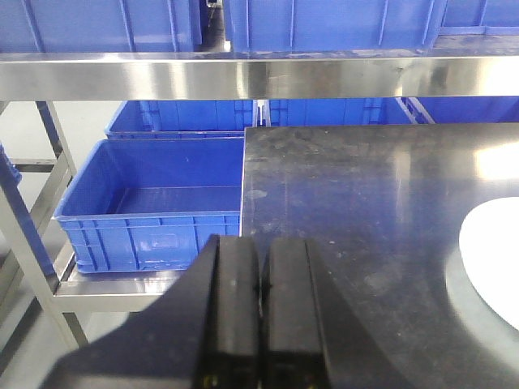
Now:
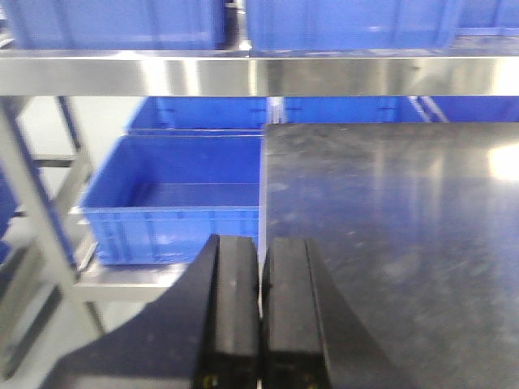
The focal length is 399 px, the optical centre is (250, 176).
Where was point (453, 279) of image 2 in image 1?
[439, 290]
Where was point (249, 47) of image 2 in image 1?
[229, 48]
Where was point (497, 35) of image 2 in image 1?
[481, 34]
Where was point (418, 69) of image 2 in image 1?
[402, 70]
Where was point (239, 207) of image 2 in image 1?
[223, 212]
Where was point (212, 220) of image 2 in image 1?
[196, 225]
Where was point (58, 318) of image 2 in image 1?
[40, 327]
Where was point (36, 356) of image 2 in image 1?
[17, 367]
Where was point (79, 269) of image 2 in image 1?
[58, 279]
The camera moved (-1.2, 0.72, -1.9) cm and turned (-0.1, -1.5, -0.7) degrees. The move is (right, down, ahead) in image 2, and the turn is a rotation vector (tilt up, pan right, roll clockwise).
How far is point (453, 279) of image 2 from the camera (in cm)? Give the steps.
In image 1: (439, 290)
Lens distortion: small
Corrected for the turn = (439, 290) rotated by (0.1, 1.5, 0.7) degrees = (450, 293)
Parallax in y = 293 − 279 = 14 px
Pixels from centre = 293 − 176 = 117 px
Depth = (focal length × move down − pixels from centre × move ahead) / parallax = (399 × 0.72 − 117 × (-1.9)) / 14 = (287.28 − (-222.3)) / 14 = 509.58 / 14 = 36.4 cm
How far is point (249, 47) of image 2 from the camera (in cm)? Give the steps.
In image 1: (229, 48)
Lens distortion: small
Corrected for the turn = (229, 48) rotated by (0.1, 1.5, 0.7) degrees = (241, 47)
Parallax in x = 241 − 249 = -8 px, too small to triangulate
Depth by eye ≈ 65.3 cm
